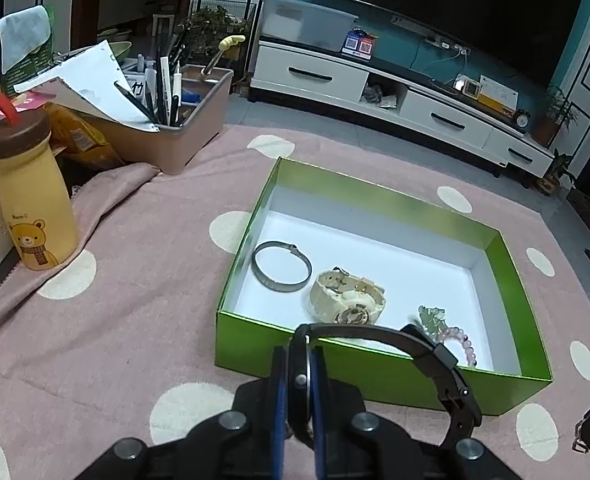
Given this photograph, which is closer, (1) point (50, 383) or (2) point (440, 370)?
(2) point (440, 370)

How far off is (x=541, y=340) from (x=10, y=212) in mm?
480

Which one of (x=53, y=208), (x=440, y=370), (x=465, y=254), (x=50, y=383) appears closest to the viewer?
(x=440, y=370)

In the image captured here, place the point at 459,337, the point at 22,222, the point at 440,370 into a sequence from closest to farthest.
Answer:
the point at 440,370 → the point at 22,222 → the point at 459,337

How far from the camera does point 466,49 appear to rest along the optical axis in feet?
5.561

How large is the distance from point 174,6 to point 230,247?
3.782 m

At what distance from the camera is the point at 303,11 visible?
4.782ft

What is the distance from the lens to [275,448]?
0.067 metres

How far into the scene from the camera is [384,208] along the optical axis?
365 mm

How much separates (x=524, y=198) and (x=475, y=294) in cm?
205.3

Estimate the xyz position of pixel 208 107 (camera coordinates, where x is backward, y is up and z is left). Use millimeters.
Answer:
(-426, 183, 117)

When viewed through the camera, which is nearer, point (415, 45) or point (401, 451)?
point (401, 451)

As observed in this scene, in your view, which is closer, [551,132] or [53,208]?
[53,208]

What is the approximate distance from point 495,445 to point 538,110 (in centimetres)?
254.4

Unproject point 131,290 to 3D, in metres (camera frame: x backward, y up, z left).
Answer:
(-0.271, -0.042, 0.144)

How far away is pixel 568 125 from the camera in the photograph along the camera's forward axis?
5.916 feet

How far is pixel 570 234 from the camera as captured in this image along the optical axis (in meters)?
1.752

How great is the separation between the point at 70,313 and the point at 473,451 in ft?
0.963

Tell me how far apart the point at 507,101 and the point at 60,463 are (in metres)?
2.605

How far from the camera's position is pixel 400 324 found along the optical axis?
1.018ft

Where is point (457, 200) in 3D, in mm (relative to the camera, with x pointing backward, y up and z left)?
(-533, 73, -279)

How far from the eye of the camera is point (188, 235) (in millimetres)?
336

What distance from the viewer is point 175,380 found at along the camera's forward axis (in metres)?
0.224
